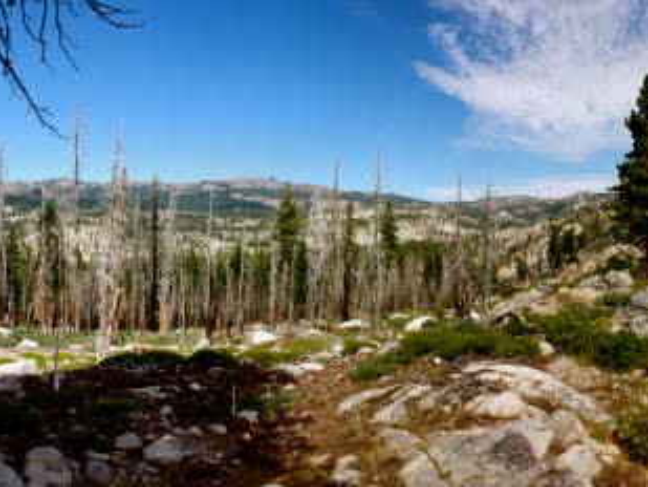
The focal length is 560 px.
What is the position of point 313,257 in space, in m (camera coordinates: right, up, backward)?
(-1.00, -1.33, -54.43)

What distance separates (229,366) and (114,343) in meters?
22.5

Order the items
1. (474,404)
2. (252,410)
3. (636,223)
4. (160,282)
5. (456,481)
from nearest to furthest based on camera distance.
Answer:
(456,481), (474,404), (252,410), (636,223), (160,282)

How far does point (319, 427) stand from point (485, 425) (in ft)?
10.1

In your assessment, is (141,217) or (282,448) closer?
(282,448)

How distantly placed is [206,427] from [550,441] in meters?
5.66

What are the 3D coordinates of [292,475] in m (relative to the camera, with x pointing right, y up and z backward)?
(-0.45, -3.36, -8.09)

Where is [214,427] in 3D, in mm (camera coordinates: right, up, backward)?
(-1913, -3228, -9816)

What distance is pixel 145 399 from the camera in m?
11.0

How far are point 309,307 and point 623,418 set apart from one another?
53.2m

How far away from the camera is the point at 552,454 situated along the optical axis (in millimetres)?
7637

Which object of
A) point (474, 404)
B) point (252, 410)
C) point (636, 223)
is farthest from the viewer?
point (636, 223)

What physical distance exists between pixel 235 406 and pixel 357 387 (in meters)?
2.83

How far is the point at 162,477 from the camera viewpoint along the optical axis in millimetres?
7711

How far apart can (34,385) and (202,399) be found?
3.50 meters

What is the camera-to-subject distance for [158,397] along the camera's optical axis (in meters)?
11.3

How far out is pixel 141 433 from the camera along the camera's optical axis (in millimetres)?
9112

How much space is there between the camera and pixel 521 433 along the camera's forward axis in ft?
25.8

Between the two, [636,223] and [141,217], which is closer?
[636,223]

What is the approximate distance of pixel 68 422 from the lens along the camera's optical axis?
8885mm

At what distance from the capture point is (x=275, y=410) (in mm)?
11303

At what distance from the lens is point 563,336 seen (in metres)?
12.3

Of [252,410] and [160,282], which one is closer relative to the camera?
[252,410]
